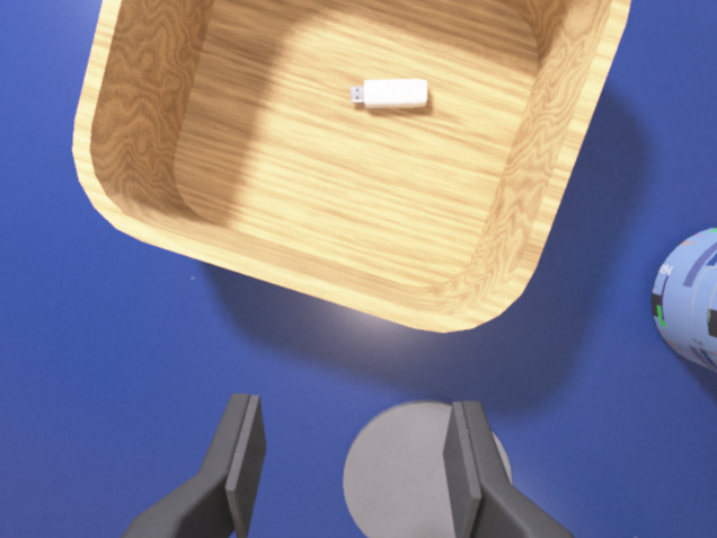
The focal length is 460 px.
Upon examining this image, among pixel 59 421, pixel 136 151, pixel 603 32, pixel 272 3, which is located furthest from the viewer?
pixel 59 421

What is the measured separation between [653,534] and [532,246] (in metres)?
0.210

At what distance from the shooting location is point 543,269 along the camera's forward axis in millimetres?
246

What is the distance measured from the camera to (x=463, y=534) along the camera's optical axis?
0.347ft

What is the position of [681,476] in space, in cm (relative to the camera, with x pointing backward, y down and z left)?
(-25.7, 11.6, -18.1)

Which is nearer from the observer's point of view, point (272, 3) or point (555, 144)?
point (555, 144)

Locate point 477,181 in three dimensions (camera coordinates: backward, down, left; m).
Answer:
(-0.238, -0.046, -0.062)

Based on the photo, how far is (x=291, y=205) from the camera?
24.3 cm

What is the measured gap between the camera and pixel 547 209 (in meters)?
0.168

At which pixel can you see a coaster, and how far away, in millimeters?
[403, 474], 257 millimeters

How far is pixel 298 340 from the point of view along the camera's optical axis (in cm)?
25.4

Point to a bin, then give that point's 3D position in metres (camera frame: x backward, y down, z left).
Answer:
(334,176), at (-0.240, -0.048, 0.013)

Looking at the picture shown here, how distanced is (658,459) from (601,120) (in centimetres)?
18.9

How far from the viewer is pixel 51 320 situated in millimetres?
257

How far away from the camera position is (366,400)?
25.7cm

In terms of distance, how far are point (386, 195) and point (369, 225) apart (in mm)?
18

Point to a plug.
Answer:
(390, 94)

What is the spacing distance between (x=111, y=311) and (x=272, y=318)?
90mm

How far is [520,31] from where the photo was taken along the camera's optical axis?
23.0 centimetres

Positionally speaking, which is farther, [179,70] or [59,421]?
[59,421]
